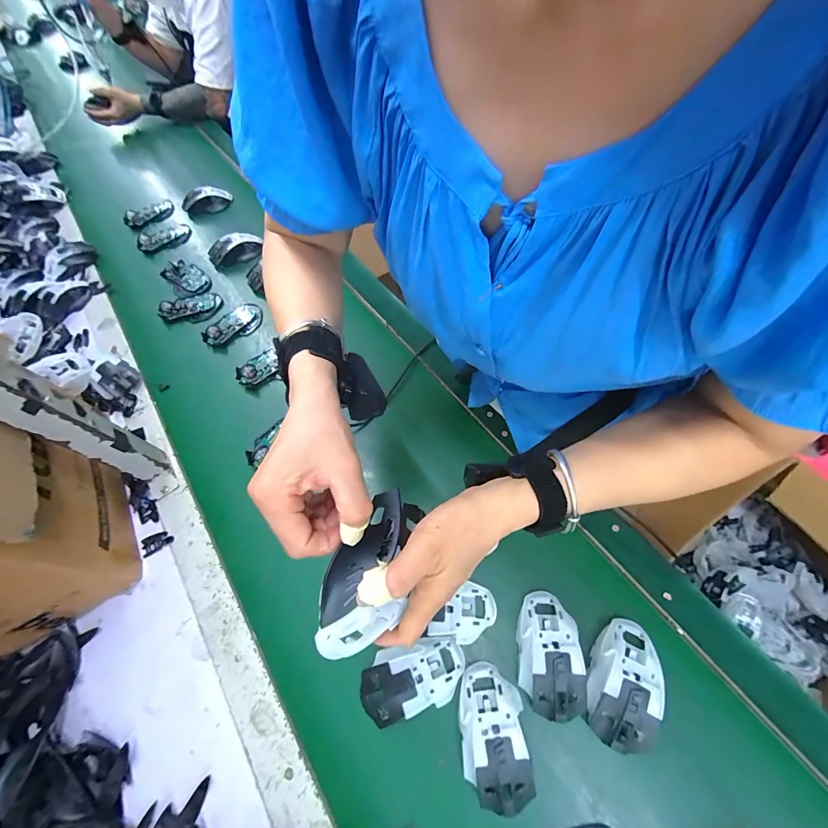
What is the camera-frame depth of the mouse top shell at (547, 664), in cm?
39.6
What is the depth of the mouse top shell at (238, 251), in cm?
76.3
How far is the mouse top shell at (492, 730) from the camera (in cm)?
36.5
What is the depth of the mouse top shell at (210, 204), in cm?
86.1
